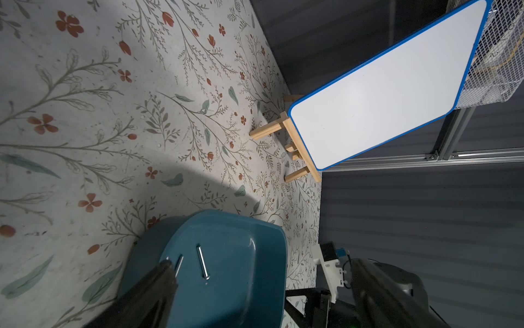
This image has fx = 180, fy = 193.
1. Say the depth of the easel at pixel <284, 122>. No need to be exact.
0.32 meters, roughly.
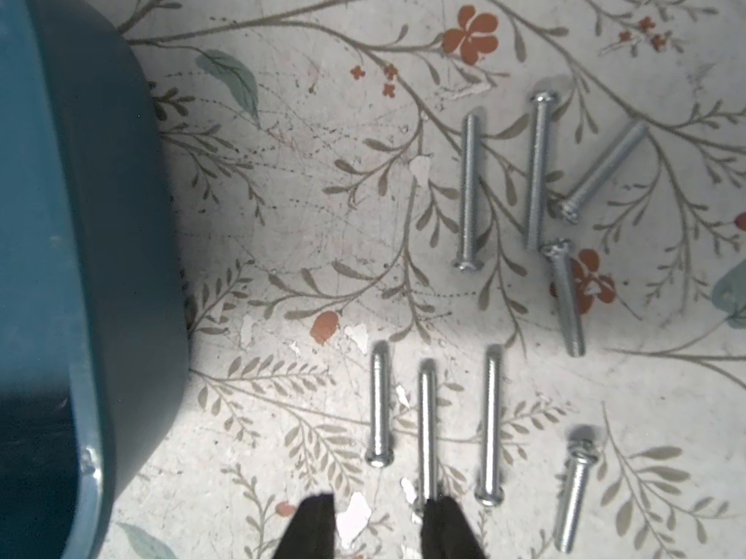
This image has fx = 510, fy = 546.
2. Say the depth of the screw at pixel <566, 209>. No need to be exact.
0.14 meters, roughly.
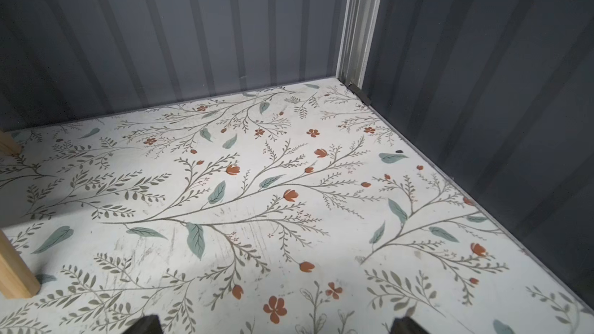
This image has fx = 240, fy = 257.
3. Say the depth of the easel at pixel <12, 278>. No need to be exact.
0.17 meters, roughly.
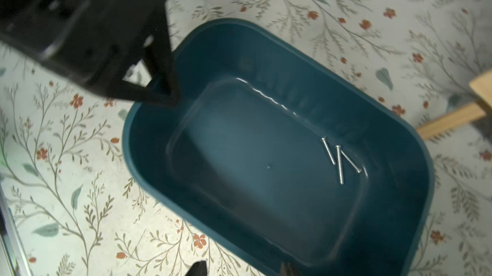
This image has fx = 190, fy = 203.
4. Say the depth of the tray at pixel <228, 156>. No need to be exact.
0.22 meters, roughly.
